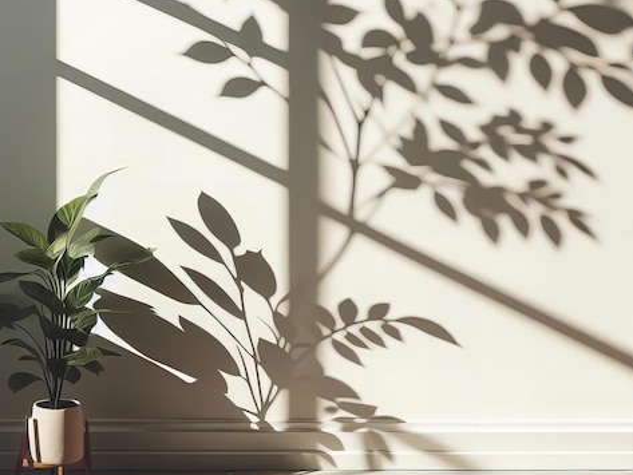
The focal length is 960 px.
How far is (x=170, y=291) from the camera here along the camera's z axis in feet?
11.5

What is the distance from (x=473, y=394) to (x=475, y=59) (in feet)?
4.01

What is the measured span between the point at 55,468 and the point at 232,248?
3.33 ft

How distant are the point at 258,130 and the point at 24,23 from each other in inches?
36.2

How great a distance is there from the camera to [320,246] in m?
3.51

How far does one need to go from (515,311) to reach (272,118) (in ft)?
3.72

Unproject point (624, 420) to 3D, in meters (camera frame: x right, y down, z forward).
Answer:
(1.14, 0.68, 3.54)

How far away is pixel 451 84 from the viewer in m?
3.48

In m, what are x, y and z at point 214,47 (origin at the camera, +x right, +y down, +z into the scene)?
(-0.36, -0.68, 3.46)

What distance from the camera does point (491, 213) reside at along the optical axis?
11.5ft

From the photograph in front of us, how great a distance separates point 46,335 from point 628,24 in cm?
230

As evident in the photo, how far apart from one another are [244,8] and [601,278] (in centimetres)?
163

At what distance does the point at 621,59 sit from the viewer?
3.47m

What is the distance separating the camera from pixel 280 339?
11.6 feet

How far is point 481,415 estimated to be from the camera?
3.55m

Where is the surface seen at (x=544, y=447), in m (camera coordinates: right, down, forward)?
(0.84, 0.77, 3.53)

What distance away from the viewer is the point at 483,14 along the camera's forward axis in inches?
137

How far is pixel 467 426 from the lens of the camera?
3.53m
